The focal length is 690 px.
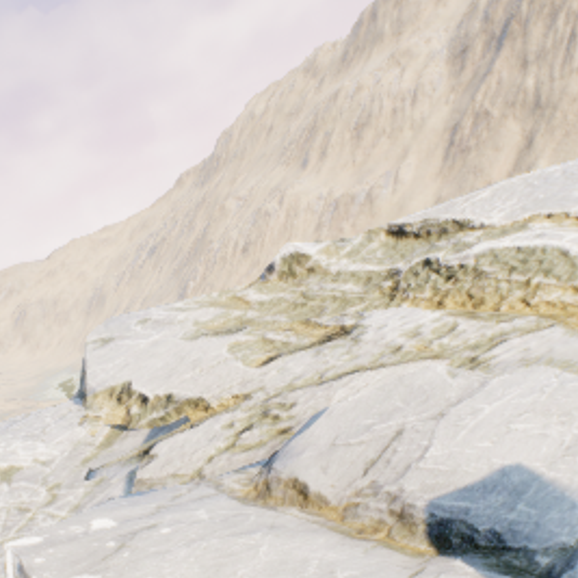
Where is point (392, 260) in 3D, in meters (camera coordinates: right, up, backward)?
(2.00, 0.47, -14.63)

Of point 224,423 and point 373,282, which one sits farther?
point 373,282

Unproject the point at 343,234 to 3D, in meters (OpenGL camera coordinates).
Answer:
(4.57, 4.57, -66.64)

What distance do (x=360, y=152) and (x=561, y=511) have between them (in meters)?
75.9

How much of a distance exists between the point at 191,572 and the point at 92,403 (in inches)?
345

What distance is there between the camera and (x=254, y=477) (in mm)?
8462

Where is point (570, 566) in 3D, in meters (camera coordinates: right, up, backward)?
(2.33, -2.35, -5.90)

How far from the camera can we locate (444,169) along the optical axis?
6275 cm

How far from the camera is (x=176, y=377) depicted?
13.5 meters

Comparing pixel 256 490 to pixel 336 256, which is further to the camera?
pixel 336 256

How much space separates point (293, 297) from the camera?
15.3m

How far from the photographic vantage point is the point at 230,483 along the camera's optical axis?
28.1 ft

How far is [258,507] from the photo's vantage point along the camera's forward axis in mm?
7477

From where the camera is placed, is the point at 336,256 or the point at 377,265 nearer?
the point at 377,265

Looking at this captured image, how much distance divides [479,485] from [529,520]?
22.7 inches

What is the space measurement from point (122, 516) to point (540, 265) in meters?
8.05

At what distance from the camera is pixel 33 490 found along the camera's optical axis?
11.9 metres

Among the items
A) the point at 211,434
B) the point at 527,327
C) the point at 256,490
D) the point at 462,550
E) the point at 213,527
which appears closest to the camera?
the point at 462,550

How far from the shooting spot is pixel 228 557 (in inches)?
251

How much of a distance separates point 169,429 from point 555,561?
7.88m

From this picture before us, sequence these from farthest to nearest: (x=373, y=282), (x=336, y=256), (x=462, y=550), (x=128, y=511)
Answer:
(x=336, y=256) → (x=373, y=282) → (x=128, y=511) → (x=462, y=550)

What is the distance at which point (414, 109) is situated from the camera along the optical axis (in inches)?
3038

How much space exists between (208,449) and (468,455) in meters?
5.11
